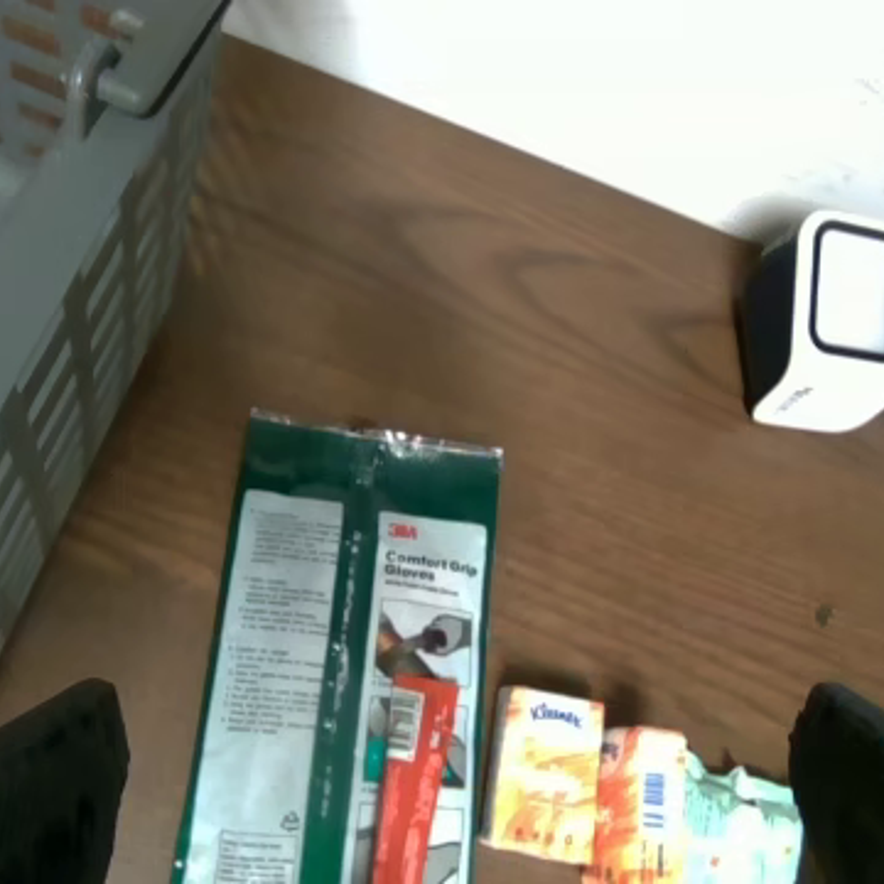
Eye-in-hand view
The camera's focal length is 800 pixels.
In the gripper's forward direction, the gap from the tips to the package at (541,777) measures 7.9 in.
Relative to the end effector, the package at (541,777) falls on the right.
